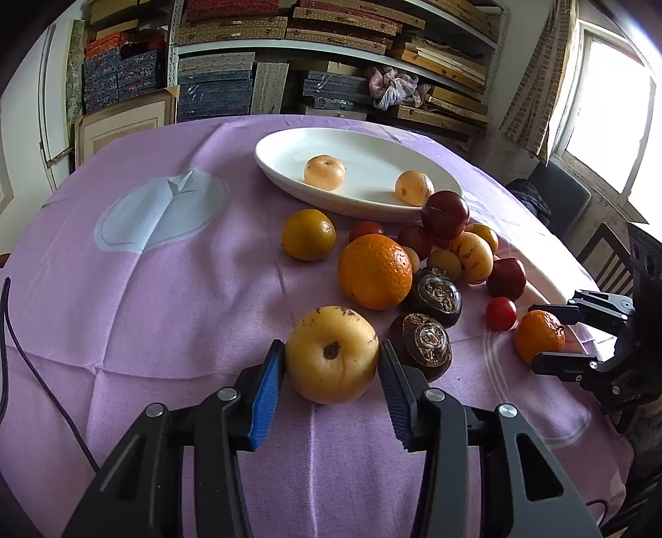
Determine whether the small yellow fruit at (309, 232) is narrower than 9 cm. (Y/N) Y
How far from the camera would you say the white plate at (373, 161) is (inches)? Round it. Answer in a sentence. The camera sees the white plate at (373, 161) at a depth of 14 in.
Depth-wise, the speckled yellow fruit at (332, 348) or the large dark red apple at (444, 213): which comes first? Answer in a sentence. In the depth comparison of the speckled yellow fruit at (332, 348) and the large dark red apple at (444, 213), the closer one is the speckled yellow fruit.
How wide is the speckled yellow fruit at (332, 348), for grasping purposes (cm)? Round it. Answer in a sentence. The true width of the speckled yellow fruit at (332, 348) is 4 cm.
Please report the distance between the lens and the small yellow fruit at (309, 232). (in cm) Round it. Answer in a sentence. Seen from the camera, the small yellow fruit at (309, 232) lies at a depth of 17 cm.
